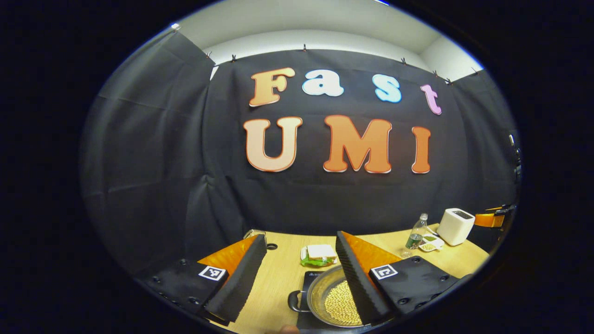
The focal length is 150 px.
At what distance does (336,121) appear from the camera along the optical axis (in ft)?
2.345

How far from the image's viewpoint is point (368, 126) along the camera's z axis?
68.5cm

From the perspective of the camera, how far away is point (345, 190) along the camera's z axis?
712mm

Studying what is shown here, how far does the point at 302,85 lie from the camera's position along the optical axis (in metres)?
0.761

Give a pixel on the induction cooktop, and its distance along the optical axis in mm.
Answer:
(306, 278), 369 mm

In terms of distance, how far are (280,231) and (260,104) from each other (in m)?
0.867

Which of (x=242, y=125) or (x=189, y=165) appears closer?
(x=189, y=165)

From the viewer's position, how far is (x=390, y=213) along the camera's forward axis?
666mm

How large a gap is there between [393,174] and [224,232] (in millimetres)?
1059

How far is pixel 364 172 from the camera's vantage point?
0.692 m

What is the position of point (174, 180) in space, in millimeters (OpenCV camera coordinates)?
(-559, 65, 514)

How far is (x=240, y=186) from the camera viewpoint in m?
0.822

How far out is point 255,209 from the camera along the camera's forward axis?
801mm

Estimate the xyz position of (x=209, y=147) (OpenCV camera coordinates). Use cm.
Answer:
(-51.2, -14.2, 76.7)

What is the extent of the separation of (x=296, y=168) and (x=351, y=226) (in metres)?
0.471

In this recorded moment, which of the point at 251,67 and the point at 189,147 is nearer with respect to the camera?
the point at 189,147

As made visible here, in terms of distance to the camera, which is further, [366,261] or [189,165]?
[189,165]

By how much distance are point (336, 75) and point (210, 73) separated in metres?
0.949
